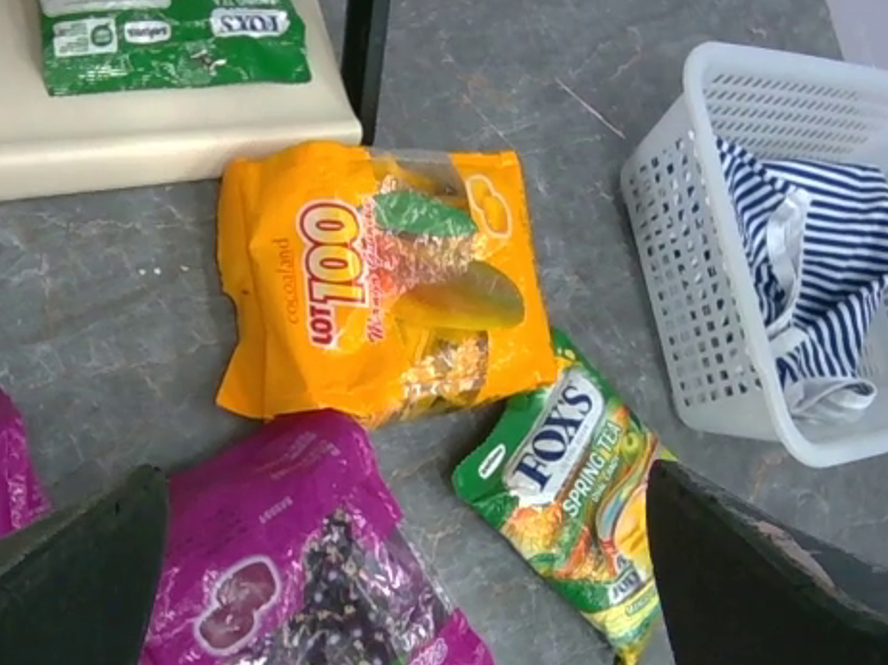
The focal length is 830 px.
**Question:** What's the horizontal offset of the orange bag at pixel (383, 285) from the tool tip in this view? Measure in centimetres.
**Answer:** left by 1.1 cm

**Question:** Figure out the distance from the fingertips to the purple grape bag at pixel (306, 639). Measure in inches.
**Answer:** about 7.9 in

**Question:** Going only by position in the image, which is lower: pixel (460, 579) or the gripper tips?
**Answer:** pixel (460, 579)

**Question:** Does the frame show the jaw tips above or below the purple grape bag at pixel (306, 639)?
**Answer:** above

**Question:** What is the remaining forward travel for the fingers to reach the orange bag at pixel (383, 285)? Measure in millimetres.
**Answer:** about 203 mm

